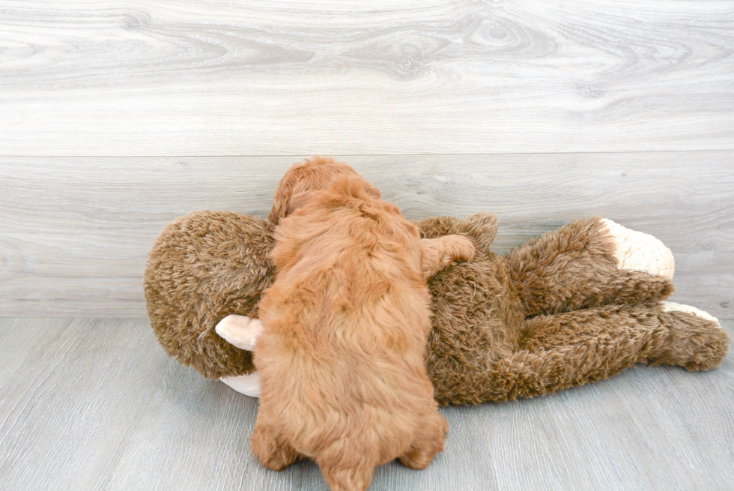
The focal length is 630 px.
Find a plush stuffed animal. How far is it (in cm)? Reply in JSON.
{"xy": [472, 306], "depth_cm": 75.7}
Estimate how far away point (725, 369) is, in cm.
82.7
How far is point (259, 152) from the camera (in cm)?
84.1
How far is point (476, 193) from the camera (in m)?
0.867
